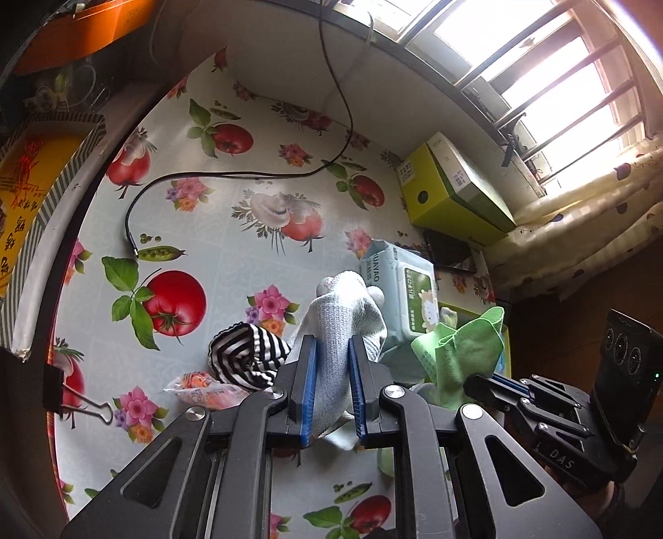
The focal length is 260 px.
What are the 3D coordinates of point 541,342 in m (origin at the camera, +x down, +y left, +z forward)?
(0.290, -0.953, 0.827)

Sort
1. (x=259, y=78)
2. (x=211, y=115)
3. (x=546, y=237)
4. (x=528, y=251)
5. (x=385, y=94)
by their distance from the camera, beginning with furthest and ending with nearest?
(x=528, y=251) → (x=546, y=237) → (x=385, y=94) → (x=259, y=78) → (x=211, y=115)

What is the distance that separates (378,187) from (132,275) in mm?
418

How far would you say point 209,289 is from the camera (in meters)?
0.245

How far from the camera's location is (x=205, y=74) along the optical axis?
265mm

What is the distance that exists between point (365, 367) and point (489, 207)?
17.98 inches

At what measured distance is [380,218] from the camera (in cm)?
41.7

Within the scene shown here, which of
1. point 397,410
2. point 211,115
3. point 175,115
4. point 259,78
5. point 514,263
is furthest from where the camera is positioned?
point 514,263

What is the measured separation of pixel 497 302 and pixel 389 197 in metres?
0.674

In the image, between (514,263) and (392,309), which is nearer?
(392,309)

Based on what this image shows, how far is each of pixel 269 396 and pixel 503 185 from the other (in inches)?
29.13

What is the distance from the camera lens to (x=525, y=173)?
499 millimetres

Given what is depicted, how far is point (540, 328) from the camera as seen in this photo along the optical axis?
2.755ft

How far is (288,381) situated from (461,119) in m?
0.558

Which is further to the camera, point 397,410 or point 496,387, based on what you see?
point 496,387

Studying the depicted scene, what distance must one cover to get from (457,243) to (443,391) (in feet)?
1.394

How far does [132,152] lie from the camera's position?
0.677 feet

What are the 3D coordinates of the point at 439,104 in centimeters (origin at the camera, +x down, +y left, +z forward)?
(-33.8, -21.3, 37.7)

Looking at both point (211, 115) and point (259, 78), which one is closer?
point (211, 115)

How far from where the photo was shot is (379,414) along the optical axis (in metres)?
0.073

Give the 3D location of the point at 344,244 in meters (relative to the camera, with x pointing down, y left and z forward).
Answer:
(-0.047, -0.020, 0.355)

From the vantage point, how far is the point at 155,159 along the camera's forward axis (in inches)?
9.46

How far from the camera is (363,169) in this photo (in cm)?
44.7
